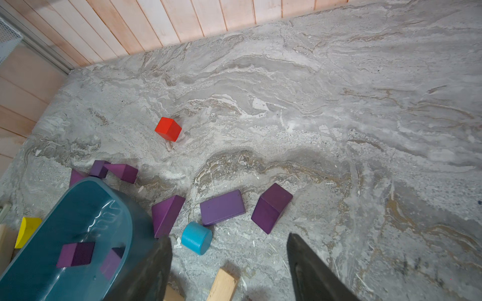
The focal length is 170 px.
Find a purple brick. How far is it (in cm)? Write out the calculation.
Pixel: (223, 207)
Endpoints: (201, 215), (242, 200)
Span in pixels = sqrt((242 - 201)**2 + (215 - 200)**2) = 44 px
Physical span ~ 6.2 cm
Distance from the camera = focal length * physical span / span in pixels = 170 * 6.2 / 44 = 24.0 cm
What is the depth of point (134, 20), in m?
0.478
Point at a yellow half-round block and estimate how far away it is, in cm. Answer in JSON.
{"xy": [31, 223], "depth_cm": 32.7}
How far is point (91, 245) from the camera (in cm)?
27.0
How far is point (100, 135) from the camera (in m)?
0.407
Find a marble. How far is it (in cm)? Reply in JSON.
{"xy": [330, 103], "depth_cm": 26.1}
